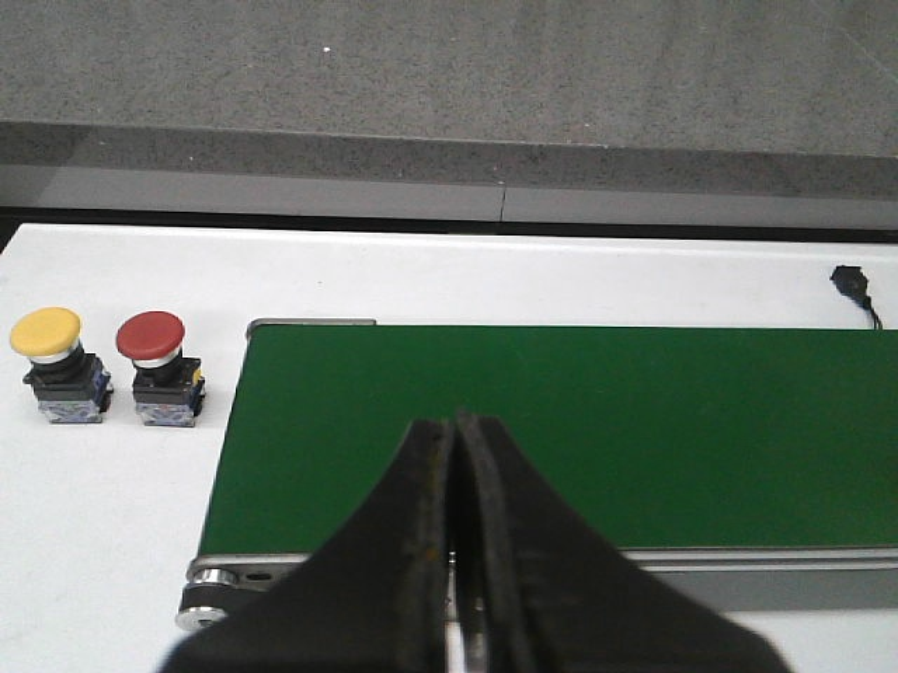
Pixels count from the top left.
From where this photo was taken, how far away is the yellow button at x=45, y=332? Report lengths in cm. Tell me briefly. Looks like 40.6 centimetres.
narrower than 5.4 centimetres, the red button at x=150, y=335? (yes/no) yes
